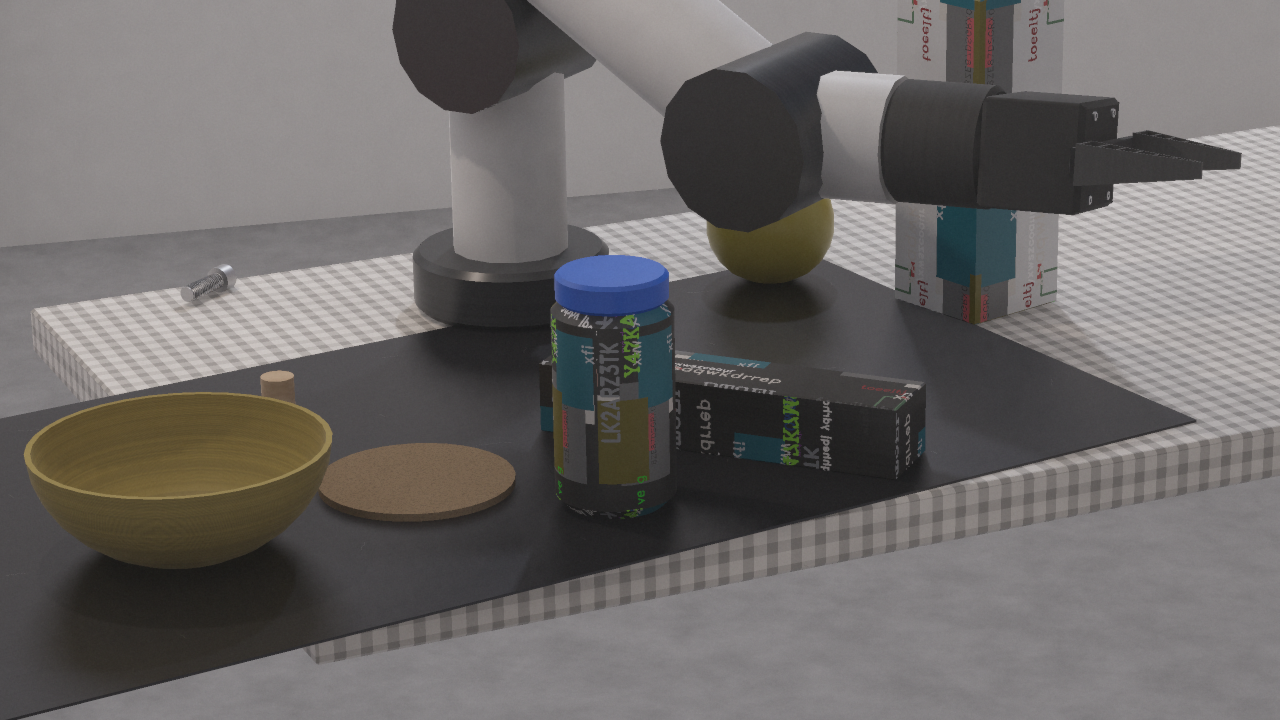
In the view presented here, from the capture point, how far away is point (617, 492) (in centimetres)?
162.9

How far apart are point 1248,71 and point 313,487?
13.637 ft

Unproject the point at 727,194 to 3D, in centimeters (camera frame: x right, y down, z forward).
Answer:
(4.7, -8.8, 175.9)

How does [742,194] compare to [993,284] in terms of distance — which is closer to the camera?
[742,194]

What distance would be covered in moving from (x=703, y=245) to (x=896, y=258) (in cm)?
16.7

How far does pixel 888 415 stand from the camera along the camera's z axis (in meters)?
1.67

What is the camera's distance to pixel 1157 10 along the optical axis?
545.6cm

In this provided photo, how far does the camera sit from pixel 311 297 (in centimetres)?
199.2

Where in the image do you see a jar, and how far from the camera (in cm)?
(613,386), 161.1 cm

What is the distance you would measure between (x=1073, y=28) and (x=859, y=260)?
3.47 meters

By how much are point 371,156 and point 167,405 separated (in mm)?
3546

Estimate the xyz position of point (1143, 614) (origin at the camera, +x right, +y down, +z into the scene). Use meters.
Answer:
(0.561, 0.284, 3.682)

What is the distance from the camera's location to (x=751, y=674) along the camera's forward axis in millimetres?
3548

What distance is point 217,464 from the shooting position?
166.5cm

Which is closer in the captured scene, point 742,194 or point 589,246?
point 742,194

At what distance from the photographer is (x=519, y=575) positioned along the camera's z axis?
5.162 ft

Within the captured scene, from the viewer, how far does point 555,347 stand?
5.328ft

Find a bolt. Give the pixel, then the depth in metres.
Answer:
(211, 283), 1.990 metres
